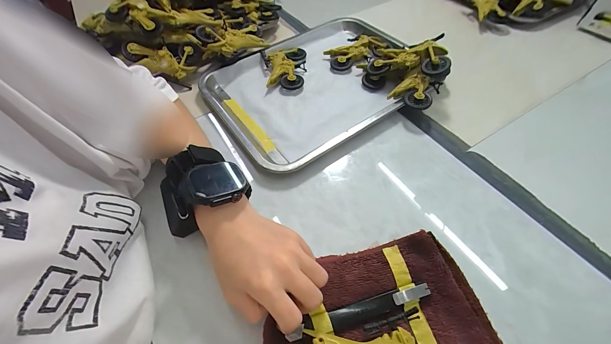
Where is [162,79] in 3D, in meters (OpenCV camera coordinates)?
(-0.166, -0.107, 0.303)

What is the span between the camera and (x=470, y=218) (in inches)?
11.53

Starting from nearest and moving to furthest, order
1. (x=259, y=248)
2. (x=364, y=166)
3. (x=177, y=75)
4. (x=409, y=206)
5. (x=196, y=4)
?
(x=259, y=248) → (x=409, y=206) → (x=364, y=166) → (x=177, y=75) → (x=196, y=4)

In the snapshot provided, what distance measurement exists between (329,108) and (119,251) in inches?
12.32

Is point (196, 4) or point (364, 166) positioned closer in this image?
point (364, 166)

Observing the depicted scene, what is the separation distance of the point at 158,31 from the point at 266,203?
1.081ft

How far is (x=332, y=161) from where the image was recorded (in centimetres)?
35.5

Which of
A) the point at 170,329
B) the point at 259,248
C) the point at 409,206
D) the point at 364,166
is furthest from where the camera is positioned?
the point at 364,166

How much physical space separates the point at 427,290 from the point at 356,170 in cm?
15.9

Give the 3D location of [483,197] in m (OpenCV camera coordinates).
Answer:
(0.209, 0.030, 0.307)

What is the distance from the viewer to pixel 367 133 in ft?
1.206

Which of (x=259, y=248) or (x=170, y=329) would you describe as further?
(x=170, y=329)

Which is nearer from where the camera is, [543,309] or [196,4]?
[543,309]

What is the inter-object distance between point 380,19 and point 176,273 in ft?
2.291

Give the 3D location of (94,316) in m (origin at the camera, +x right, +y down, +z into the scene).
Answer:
(-0.165, 0.113, 0.203)

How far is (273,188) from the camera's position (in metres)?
0.333

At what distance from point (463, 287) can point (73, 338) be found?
0.317 m

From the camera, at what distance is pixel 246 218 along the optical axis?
0.777 ft

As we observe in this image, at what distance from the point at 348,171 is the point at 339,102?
0.127 m

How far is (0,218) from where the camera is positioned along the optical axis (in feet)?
0.502

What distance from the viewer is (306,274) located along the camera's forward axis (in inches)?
8.63

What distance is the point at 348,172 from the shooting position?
1.128ft

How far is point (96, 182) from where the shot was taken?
0.256 metres
